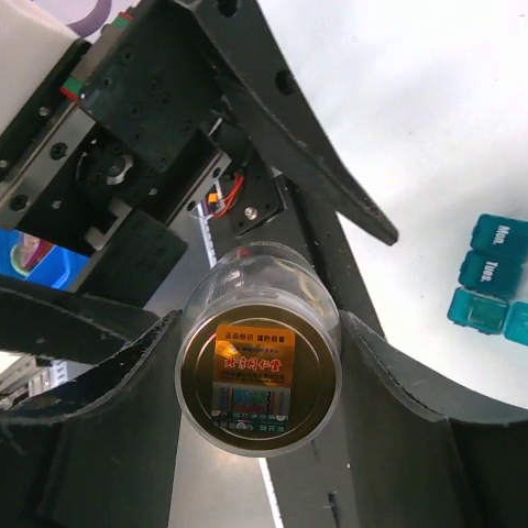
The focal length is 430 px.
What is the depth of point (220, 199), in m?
0.53
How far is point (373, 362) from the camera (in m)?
0.10
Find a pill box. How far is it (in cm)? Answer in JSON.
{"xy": [499, 237], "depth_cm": 32.0}
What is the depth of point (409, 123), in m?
0.40
